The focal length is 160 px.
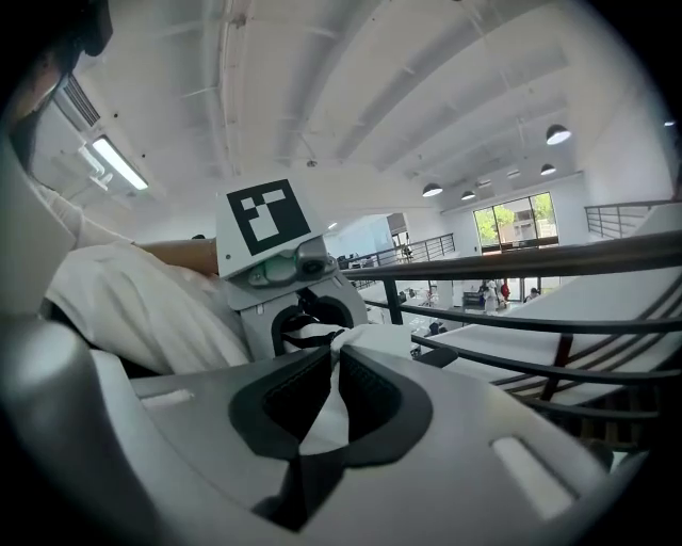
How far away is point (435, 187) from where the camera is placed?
3314 millimetres

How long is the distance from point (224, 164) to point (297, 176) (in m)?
1.623

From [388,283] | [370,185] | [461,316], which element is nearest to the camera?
[461,316]

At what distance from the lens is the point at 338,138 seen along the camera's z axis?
9.170ft

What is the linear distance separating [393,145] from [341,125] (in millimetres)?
1571

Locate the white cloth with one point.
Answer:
[333,420]

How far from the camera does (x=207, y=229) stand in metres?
2.806

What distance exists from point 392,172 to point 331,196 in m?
2.290

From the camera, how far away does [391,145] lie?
329.5 centimetres

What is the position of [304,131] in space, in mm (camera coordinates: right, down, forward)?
(-680, -2561, 2394)

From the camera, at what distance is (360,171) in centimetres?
403.2

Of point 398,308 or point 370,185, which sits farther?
point 370,185

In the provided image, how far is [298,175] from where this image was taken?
11.204 ft

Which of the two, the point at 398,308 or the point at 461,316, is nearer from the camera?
the point at 461,316

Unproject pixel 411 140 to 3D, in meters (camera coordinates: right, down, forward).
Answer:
(1.715, -3.165, 3.100)

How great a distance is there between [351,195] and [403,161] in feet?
6.205

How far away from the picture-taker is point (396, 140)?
309.4cm

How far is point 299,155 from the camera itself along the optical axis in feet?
9.974
